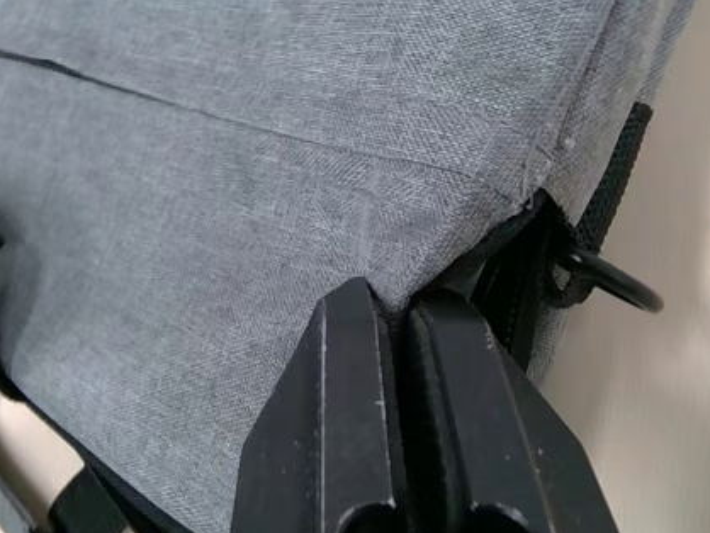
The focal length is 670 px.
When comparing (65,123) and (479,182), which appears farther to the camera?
(65,123)

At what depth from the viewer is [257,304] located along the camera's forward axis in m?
0.11

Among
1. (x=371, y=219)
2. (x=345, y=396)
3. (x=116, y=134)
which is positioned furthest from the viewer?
(x=116, y=134)

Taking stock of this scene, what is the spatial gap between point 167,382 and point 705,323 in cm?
9.1

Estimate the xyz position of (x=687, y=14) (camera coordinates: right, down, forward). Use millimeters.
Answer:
(52, -40, 104)

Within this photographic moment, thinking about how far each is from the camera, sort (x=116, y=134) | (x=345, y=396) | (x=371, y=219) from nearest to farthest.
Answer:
(x=345, y=396)
(x=371, y=219)
(x=116, y=134)

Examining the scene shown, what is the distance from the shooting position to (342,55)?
0.11 m

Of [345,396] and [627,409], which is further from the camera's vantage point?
[627,409]

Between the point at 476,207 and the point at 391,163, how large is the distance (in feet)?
0.05

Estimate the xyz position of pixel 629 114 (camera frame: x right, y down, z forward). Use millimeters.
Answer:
(41, -23, 99)

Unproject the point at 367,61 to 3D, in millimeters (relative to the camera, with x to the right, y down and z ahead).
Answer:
(2, -33, 106)

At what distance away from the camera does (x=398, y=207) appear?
9.5cm

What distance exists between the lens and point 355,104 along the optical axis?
105 millimetres

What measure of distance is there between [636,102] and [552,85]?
0.02 metres

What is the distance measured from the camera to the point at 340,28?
0.11m

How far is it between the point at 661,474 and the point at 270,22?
104 millimetres

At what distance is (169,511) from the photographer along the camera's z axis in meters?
0.11

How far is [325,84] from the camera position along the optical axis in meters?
0.11

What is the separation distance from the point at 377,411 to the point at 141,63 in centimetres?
10.8

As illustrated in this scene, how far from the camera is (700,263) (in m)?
0.11

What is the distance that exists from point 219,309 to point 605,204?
6.4 cm

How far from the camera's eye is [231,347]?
11.0 cm
